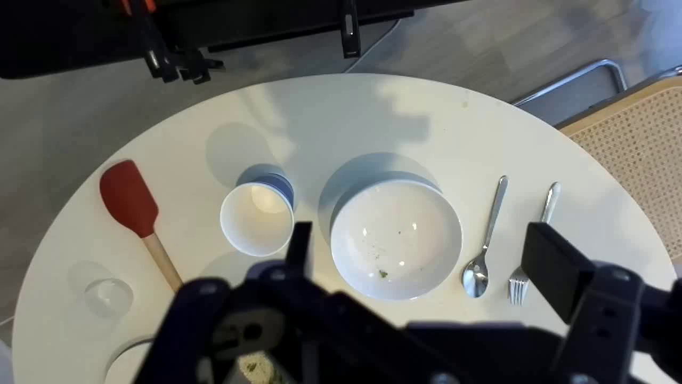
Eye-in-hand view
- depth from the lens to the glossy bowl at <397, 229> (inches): 22
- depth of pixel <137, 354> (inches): 25
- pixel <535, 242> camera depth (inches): 6
